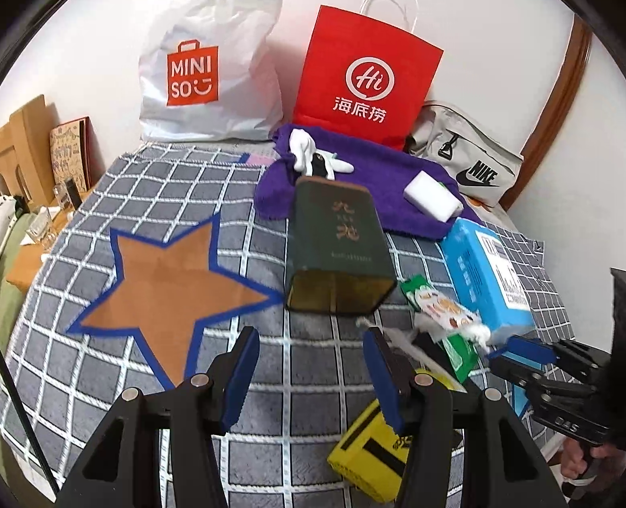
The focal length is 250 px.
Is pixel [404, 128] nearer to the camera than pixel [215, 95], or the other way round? Pixel [215, 95].
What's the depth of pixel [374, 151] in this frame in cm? 42.5 cm.
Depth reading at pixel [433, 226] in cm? 29.9 cm.
